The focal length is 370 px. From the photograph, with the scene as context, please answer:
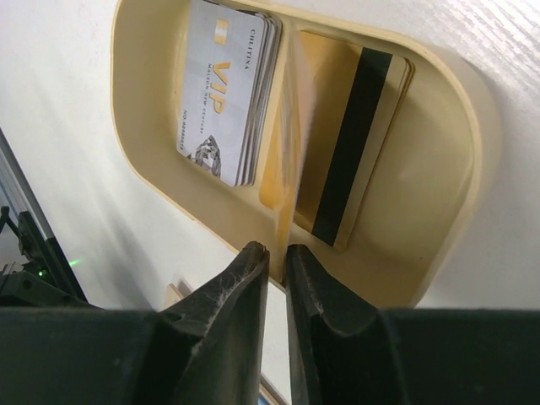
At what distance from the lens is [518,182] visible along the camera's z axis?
0.119 meters

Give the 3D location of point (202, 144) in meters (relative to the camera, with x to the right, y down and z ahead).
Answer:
(-0.038, -0.032, 0.204)

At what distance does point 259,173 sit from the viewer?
0.613ft

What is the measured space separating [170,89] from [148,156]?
0.042 metres

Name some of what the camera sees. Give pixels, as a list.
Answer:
- oval tray (467, 169)
- yellow card (292, 143)

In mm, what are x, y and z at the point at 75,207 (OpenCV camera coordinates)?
(-212, 6, 402)

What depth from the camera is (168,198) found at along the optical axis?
0.187 metres

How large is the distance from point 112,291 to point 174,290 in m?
0.135

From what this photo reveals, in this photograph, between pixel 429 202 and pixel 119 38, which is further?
pixel 119 38

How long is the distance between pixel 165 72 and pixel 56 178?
27.8cm

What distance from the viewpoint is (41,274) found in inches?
18.55

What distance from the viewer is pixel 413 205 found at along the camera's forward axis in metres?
0.138

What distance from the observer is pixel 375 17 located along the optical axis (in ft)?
0.448

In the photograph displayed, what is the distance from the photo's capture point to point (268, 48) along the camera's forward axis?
0.515 feet

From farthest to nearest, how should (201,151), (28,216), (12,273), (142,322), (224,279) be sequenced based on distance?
(28,216), (12,273), (201,151), (224,279), (142,322)

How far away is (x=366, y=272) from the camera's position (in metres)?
0.155

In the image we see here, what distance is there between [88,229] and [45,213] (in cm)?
12.6

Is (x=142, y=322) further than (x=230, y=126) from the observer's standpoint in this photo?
No
